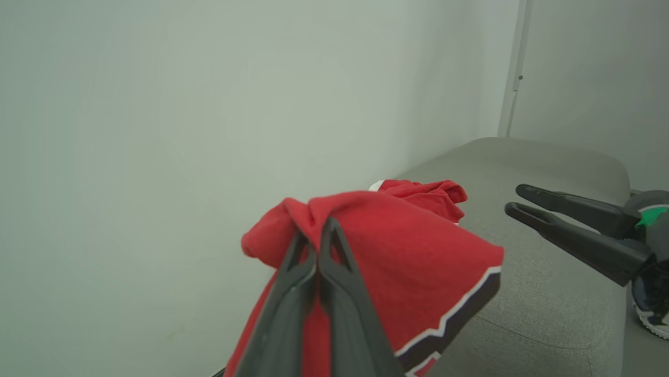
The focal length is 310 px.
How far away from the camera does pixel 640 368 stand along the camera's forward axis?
0.670 m

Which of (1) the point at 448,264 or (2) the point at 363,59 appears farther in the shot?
(2) the point at 363,59

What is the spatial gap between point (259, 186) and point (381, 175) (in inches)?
17.84

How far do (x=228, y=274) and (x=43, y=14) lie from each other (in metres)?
0.477

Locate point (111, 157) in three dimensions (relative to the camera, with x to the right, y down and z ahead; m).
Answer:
(-0.308, -0.044, 0.394)

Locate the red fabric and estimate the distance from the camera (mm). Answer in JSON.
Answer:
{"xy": [414, 257], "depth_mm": 127}

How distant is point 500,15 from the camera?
124.8 centimetres

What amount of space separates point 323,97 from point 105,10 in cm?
41.6

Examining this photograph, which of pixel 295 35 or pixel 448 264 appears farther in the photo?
pixel 295 35

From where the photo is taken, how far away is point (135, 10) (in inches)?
14.95

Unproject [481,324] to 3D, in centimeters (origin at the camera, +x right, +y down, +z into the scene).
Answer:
(20.6, 19.0, 40.3)

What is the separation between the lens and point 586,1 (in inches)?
42.28

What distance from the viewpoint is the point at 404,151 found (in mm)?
1004

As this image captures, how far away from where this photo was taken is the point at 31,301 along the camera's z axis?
34.5 cm

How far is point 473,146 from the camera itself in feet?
4.127

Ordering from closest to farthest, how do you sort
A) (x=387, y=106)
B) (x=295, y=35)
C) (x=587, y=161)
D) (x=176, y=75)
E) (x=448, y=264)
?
(x=448, y=264) → (x=176, y=75) → (x=295, y=35) → (x=387, y=106) → (x=587, y=161)

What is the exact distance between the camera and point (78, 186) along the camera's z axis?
0.370 meters

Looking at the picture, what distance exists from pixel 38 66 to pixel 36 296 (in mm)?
292
